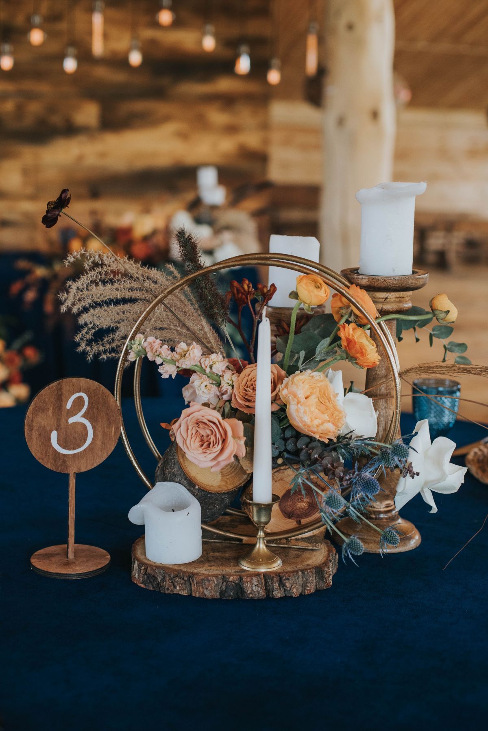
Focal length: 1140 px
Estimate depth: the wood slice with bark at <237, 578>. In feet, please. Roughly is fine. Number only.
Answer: 5
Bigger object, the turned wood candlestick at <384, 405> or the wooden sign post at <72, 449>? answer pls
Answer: turned wood candlestick
